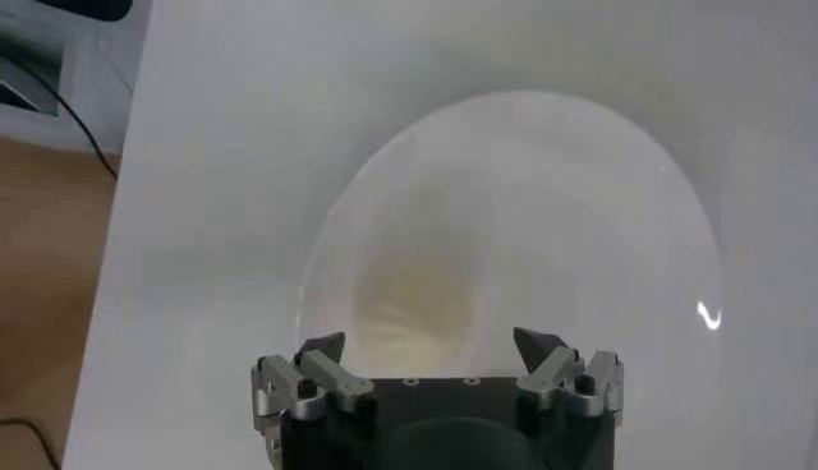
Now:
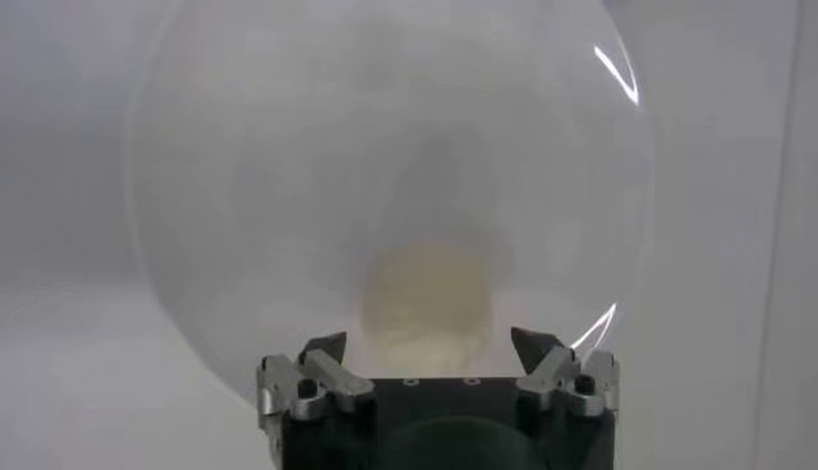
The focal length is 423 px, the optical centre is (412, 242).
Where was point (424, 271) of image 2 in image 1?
hidden
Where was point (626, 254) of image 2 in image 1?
[680, 401]
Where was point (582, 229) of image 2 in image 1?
[644, 373]
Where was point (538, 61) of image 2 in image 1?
[631, 229]
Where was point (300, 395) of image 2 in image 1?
on the gripper
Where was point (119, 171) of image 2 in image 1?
[284, 282]
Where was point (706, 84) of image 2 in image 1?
[774, 256]
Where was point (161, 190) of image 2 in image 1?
[318, 308]
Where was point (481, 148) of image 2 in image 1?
[569, 294]
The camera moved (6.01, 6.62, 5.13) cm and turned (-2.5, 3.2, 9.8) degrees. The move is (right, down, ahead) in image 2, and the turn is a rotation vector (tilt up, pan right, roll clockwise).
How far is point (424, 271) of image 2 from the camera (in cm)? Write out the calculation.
Match in image 1: hidden, so can't triangulate
Depth ≈ 26.7 cm
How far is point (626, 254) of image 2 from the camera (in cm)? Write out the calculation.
Match in image 1: (680, 401)
Lens distortion: small
Without the rotation = (680, 401) rotated by (2.5, -3.2, -9.8) degrees = (665, 332)
Disparity in y = 332 - 254 = 78 px
Pixels from centre = 332 - 242 = 90 px
Depth = (focal length * move down - pixels from centre * move ahead) / disparity = (423 * 6.62 - 90 * 5.13) / 78 = (2800.26 - 461.7) / 78 = 2338.56 / 78 = 30.0 cm
